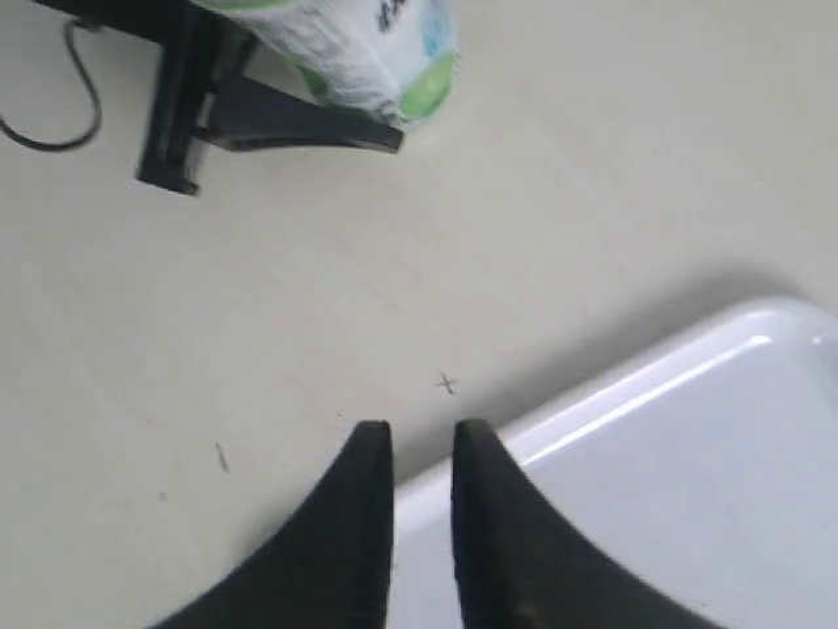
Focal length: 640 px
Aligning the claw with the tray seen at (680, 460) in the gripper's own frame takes 10.2 centimeters right and 7.7 centimeters down.
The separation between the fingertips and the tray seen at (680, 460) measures 17.1 centimeters.
